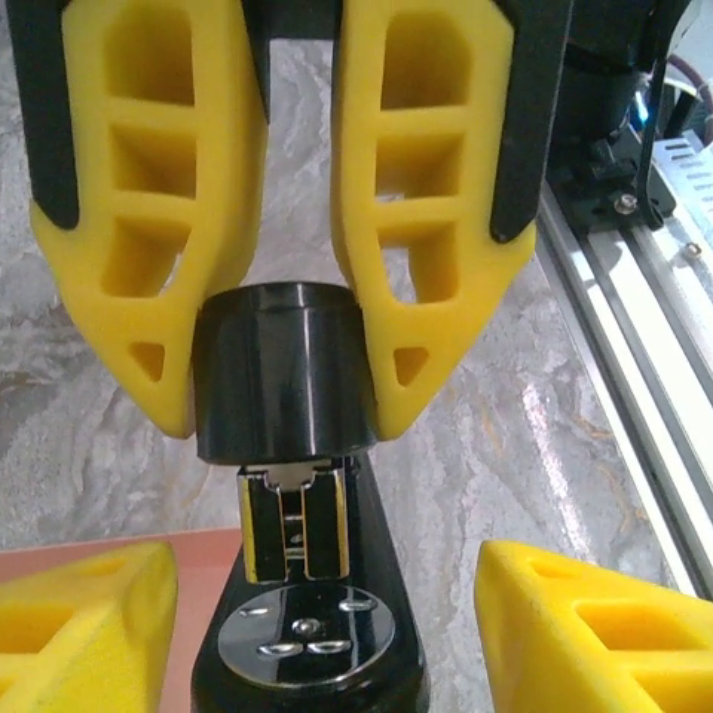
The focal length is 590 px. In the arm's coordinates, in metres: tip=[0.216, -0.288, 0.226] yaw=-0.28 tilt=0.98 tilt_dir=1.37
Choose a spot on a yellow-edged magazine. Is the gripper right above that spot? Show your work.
Yellow-edged magazine: pixel (297, 528)
Spot straight below the gripper: (324, 576)
Gap right in the image ≈ -0.004 m
Gap up in the image ≈ 0.005 m
Image right, in the arm's axes = (cos(yaw), sin(yaw)) = (cos(-0.28), sin(-0.28)) = (0.961, -0.276)
Image up, in the arm's axes = (-sin(yaw), cos(yaw)) = (0.276, 0.961)
Move = gap right * image right + gap up * image up = -0.004 * (0.961, -0.276) + 0.005 * (0.276, 0.961) = (-0.002, 0.006) m
New position = tip + move = (0.216, -0.288) + (-0.002, 0.006) = (0.214, -0.282) m
Length of the move = sqrt((-0.002)^2 + 0.006^2) = 0.006 m
Lined up (within 0.02 m)? 0.006 < 0.02, so yes
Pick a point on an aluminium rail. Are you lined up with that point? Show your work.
Aluminium rail: pixel (666, 342)
Spot straight below the gripper: (324, 576)
Gap right in the image ≈ 0.178 m
Gap up in the image ≈ 0.166 m
Image right, in the arm's axes = (cos(yaw), sin(yaw)) = (cos(-0.28), sin(-0.28)) = (0.961, -0.276)
Image up, in the arm's axes = (-sin(yaw), cos(yaw)) = (0.276, 0.961)
Move = gap right * image right + gap up * image up = 0.178 * (0.961, -0.276) + 0.166 * (0.276, 0.961) = (0.217, 0.110) m
New position = tip + move = (0.216, -0.288) + (0.217, 0.110) = (0.433, -0.178) m
Length of the move = sqrt(0.217^2 + 0.110^2) = 0.243 m
Lined up (within 0.02 m)? 0.243 >= 0.02, so no
